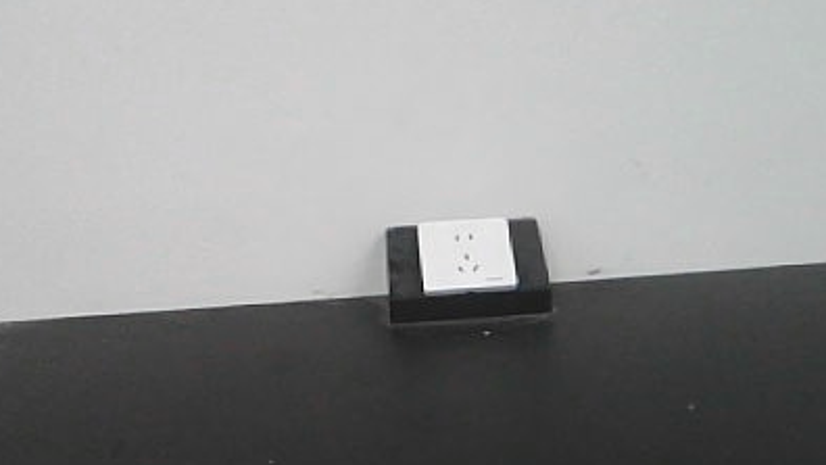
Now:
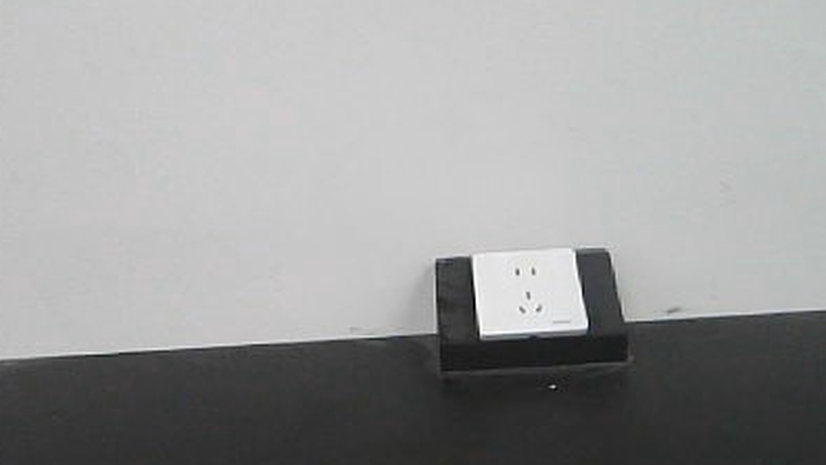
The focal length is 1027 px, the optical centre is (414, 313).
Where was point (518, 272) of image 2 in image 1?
[457, 237]
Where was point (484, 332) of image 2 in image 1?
[428, 289]
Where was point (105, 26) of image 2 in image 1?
[94, 25]
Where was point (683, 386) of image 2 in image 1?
[596, 330]
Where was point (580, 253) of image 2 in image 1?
[512, 221]
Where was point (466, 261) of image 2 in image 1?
[412, 229]
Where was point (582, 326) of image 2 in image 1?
[513, 283]
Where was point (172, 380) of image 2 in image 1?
[156, 334]
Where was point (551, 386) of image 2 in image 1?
[485, 334]
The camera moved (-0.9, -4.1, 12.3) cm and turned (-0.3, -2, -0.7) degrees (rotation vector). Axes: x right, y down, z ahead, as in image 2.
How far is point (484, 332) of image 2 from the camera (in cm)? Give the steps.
Same point in image 1: (428, 289)
Lens distortion: small
Without the rotation = (428, 289) rotated by (0.3, 2, 0.7) degrees = (464, 284)
Disparity in y = 284 − 332 = -48 px
Pixels from centre = 284 − 313 = -29 px
Depth = (focal length × move down − pixels from centre × move ahead) / disparity = (1027 × (-4.1) − (-29) × 12.3) / (-48) = (-4210.7 − (-356.7)) / (-48) = -3854 / (-48) = 80.3 cm
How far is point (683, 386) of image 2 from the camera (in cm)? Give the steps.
Same point in image 1: (596, 330)
Lens distortion: small
Without the rotation = (596, 330) rotated by (0.3, 2, 0.7) degrees = (633, 327)
Disparity in y = 327 − 386 = -59 px
Pixels from centre = 327 − 313 = 14 px
Depth = (focal length × move down − pixels from centre × move ahead) / disparity = (1027 × (-4.1) − 14 × 12.3) / (-59) = (-4210.7 − 172.2) / (-59) = -4382.9 / (-59) = 74.3 cm
